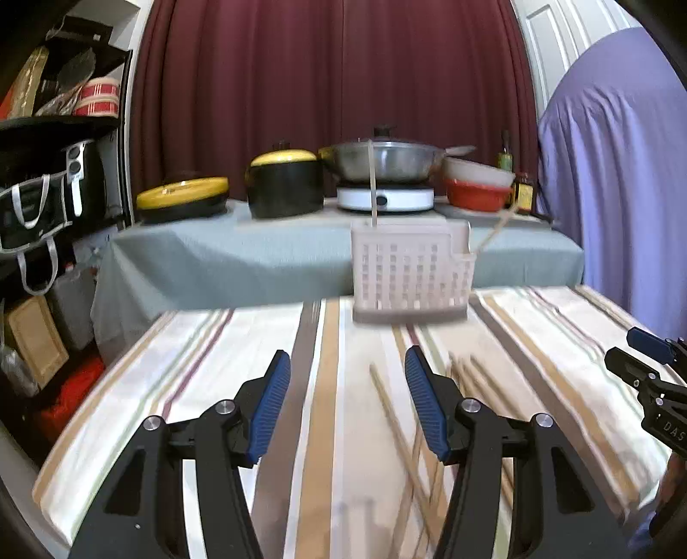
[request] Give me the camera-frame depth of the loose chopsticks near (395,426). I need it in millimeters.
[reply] About 223 mm
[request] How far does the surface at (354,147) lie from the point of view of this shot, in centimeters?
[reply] About 50.8 cm
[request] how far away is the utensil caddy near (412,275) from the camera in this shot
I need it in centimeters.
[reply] About 36.0 cm
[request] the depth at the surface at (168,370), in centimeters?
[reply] About 29.1 cm
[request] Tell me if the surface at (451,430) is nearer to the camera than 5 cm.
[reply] No
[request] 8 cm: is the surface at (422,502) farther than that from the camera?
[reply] Yes
